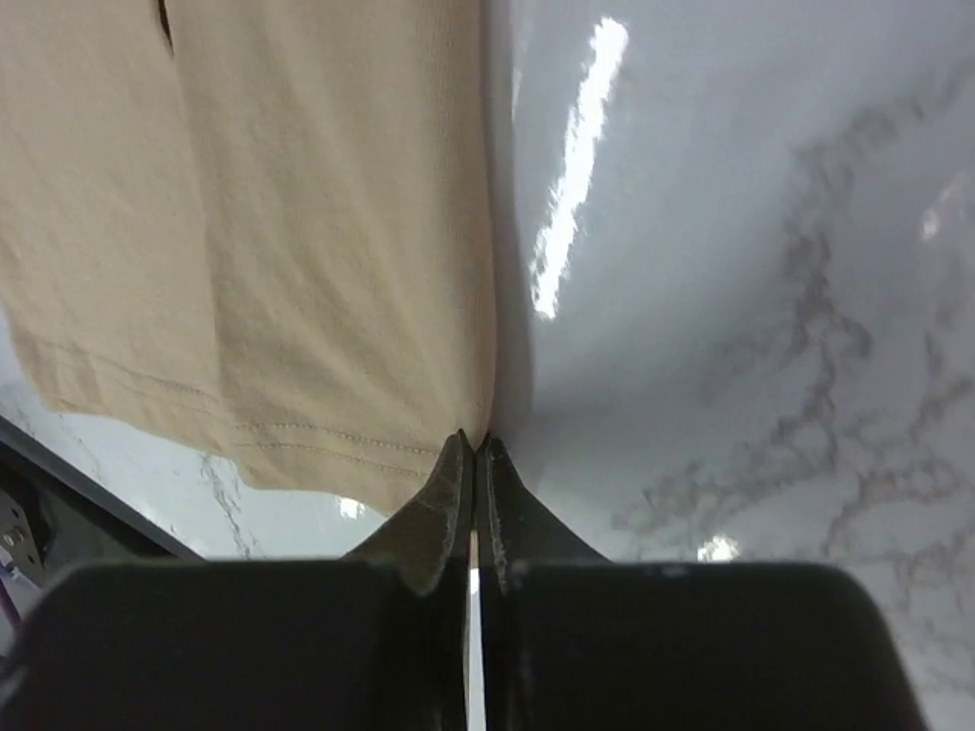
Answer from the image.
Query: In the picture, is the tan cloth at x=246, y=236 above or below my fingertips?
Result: above
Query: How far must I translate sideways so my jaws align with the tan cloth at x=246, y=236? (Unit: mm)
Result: left: 63
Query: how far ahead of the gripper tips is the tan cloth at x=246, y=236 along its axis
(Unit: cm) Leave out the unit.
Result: 5.2
